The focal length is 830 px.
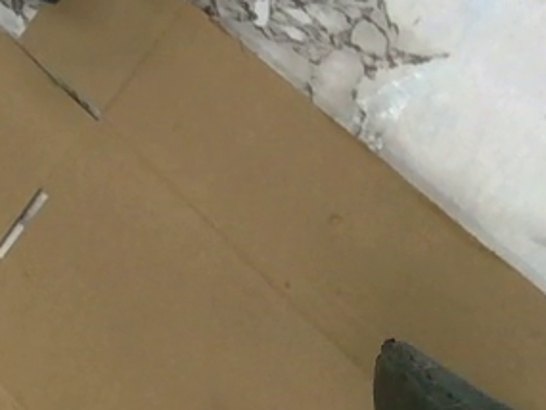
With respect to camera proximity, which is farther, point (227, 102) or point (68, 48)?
point (68, 48)

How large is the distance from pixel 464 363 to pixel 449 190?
0.156 ft

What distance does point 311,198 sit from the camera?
25.0 cm

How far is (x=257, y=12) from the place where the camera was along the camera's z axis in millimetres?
264

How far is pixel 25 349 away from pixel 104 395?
0.112 feet

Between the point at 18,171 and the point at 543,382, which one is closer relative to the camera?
the point at 543,382

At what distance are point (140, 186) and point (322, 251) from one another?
0.065m

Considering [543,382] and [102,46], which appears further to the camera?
[102,46]

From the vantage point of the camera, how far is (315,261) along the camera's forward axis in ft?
0.811

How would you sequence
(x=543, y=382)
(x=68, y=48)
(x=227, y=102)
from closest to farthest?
(x=543, y=382) → (x=227, y=102) → (x=68, y=48)

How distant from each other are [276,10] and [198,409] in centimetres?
12.5

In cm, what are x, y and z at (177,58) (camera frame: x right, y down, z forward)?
(-3.2, -4.7, 27.0)

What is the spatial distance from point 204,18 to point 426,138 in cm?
8.1

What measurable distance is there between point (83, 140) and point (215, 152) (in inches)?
1.91

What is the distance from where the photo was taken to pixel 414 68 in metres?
0.246

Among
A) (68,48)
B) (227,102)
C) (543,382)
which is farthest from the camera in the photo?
(68,48)

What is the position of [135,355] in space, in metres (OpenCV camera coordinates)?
(-0.044, 0.048, 0.261)

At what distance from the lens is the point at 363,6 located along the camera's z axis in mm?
253

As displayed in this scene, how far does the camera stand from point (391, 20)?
250 millimetres

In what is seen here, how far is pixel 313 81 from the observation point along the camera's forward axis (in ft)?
0.837

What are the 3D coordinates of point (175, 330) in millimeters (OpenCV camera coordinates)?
(-31, 39, 258)

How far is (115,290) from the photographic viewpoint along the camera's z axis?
0.874ft

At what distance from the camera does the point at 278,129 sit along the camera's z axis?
0.256 meters
